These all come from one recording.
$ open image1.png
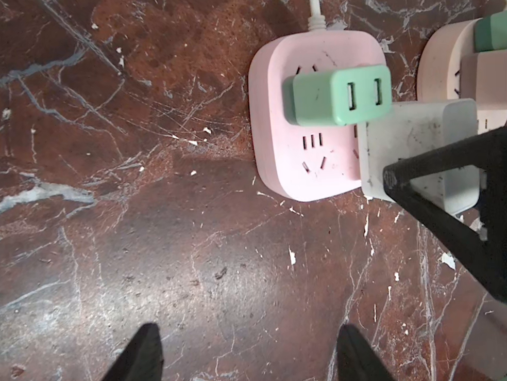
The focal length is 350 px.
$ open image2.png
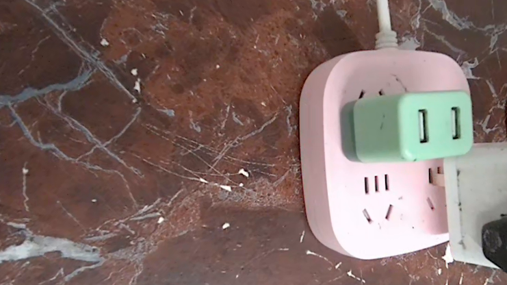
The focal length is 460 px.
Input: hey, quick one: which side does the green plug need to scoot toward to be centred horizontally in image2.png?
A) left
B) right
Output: A
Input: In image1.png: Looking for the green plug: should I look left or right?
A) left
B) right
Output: B
